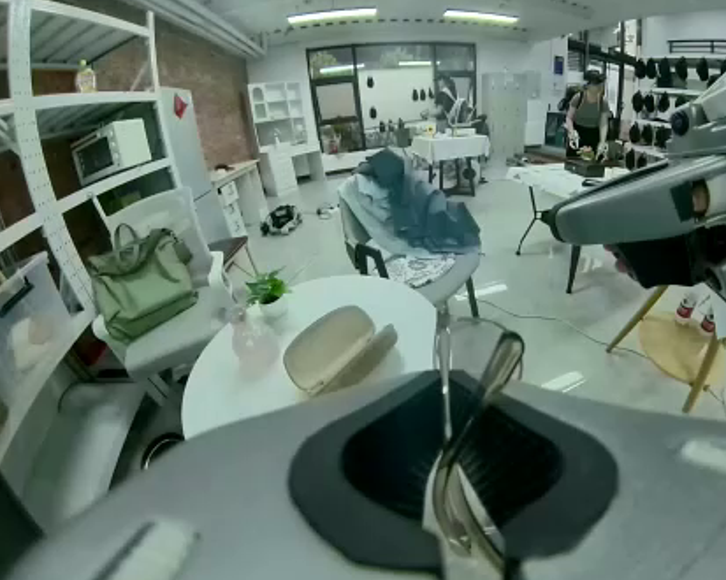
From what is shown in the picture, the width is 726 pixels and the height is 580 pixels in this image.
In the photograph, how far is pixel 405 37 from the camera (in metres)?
3.493

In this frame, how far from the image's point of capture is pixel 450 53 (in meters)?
3.595

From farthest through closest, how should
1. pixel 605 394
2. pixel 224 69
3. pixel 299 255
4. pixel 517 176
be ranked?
pixel 224 69, pixel 299 255, pixel 517 176, pixel 605 394

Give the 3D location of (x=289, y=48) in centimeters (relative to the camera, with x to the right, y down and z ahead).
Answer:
(-158.2, -404.3, 358.3)

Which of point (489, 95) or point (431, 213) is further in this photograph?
point (489, 95)

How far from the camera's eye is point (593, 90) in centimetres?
139.4

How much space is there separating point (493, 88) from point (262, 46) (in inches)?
166.64

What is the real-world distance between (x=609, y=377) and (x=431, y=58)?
552.5 cm

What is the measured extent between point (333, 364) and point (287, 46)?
17.900ft

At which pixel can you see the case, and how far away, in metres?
(334, 348), 0.460 metres

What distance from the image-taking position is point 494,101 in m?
3.694

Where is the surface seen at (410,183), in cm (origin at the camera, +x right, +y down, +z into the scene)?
(17.7, -42.3, 99.0)

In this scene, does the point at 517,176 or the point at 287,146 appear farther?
the point at 287,146

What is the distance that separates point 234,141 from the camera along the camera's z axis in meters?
3.613

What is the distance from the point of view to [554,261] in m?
1.491

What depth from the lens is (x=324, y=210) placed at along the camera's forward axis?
312.9 centimetres

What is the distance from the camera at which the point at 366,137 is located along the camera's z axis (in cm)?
449.2

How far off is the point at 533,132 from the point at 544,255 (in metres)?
4.373
